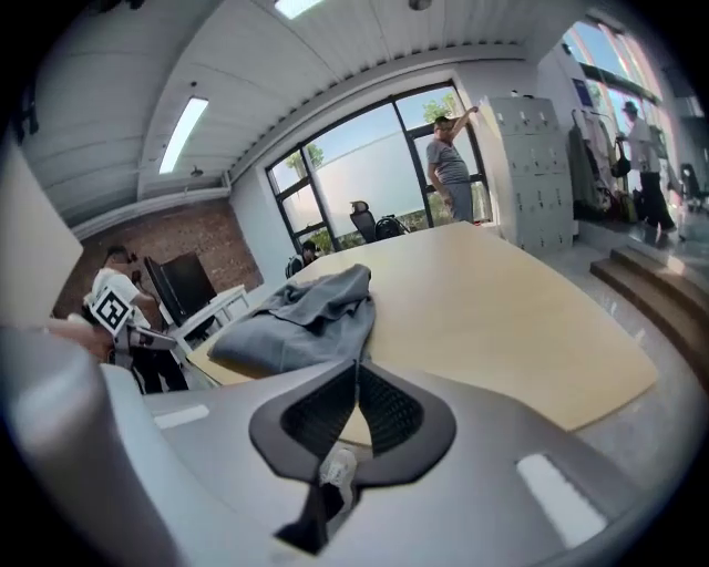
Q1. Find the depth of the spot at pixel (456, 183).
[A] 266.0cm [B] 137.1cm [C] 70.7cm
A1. [B] 137.1cm

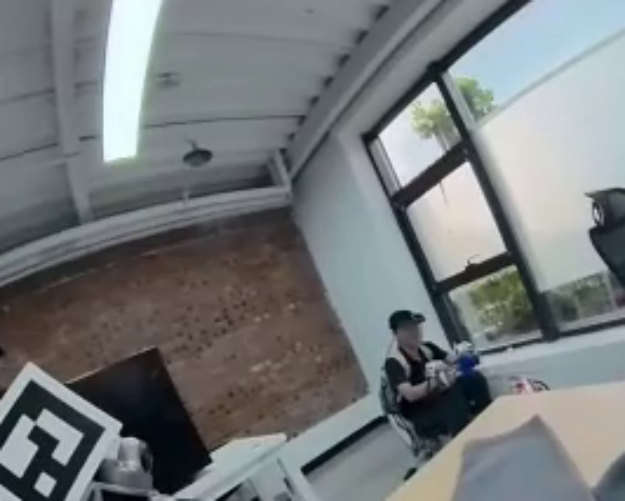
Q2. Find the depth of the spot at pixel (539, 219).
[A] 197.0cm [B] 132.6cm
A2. [A] 197.0cm

